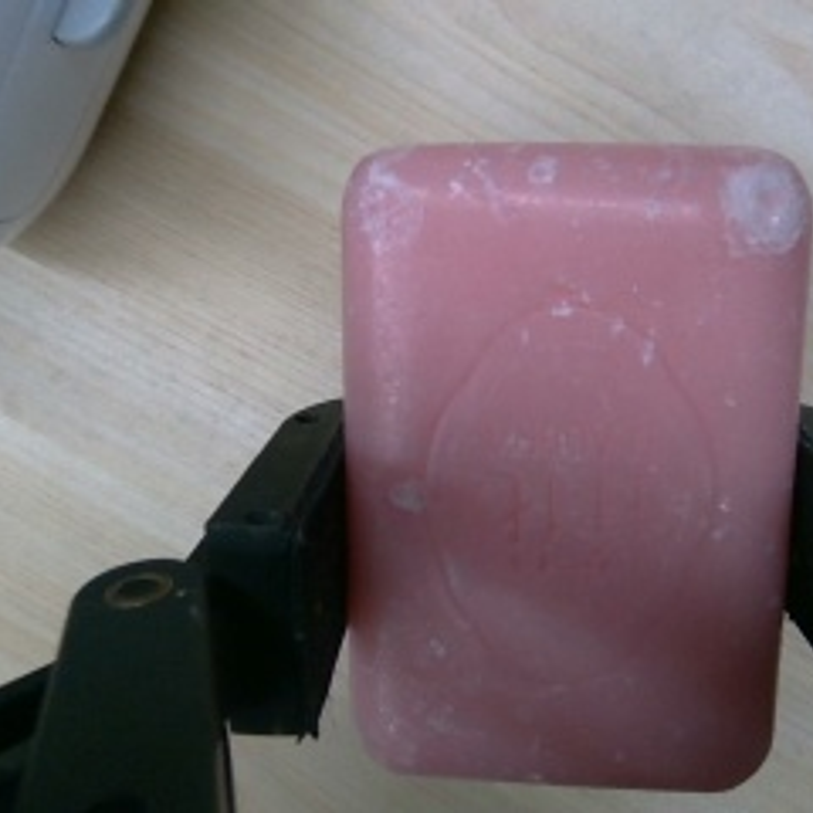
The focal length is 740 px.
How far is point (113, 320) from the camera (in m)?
0.161
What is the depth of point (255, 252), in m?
0.157
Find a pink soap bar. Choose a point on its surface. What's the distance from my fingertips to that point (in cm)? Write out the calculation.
Where the fingertips would meet: at (551, 448), depth ≈ 11.2 cm
Pink soap bar: at (577, 279), depth ≈ 7.6 cm
Forward = object depth - fingertip depth = 7.6 - 11.2 = -3.6 cm
Right of the fingertips ≈ 0.0 cm
Down from the fingertips ≈ -2.0 cm
Total distance = √(forward² + right² + down²) = √((-3.6)² + 0.0² + (-2.0)²) = 4.1 cm
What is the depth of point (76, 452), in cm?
16.5
